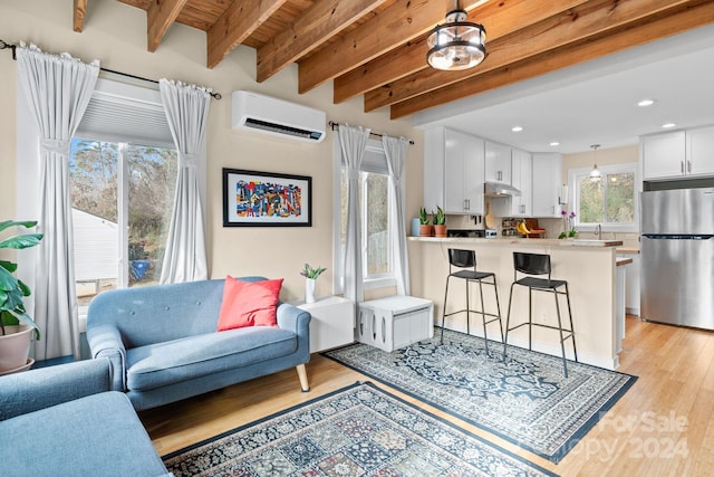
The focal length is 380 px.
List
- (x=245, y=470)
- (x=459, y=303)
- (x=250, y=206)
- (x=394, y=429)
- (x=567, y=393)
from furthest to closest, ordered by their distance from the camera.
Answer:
1. (x=459, y=303)
2. (x=250, y=206)
3. (x=567, y=393)
4. (x=394, y=429)
5. (x=245, y=470)

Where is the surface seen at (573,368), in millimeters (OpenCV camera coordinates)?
(1868, 1114, 3252)

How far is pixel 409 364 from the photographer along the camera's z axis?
11.0ft

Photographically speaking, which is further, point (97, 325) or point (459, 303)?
point (459, 303)

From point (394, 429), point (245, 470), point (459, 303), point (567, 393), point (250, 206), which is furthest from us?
point (459, 303)

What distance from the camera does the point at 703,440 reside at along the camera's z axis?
7.05ft

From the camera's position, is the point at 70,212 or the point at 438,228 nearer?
the point at 70,212

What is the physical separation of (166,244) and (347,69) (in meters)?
1.98

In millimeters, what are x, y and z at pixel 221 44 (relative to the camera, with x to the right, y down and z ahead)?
(-1016, -1456, 2832)

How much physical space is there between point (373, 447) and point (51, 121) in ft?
9.12

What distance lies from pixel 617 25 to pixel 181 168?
3123 mm

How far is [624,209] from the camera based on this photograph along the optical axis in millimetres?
5812

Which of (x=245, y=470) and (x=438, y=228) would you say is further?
(x=438, y=228)

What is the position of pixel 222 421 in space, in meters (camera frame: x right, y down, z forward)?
(-0.86, 1.18, 2.43)

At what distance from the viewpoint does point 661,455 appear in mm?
2033

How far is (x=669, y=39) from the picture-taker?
270 centimetres

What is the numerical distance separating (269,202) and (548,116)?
314cm

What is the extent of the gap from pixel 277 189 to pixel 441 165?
2.15 meters

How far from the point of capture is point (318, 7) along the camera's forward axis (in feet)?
8.52

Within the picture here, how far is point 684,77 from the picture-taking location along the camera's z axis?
9.98ft

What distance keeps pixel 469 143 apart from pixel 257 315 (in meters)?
3.55

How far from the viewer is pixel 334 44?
3162mm

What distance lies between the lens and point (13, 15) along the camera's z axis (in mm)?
2318
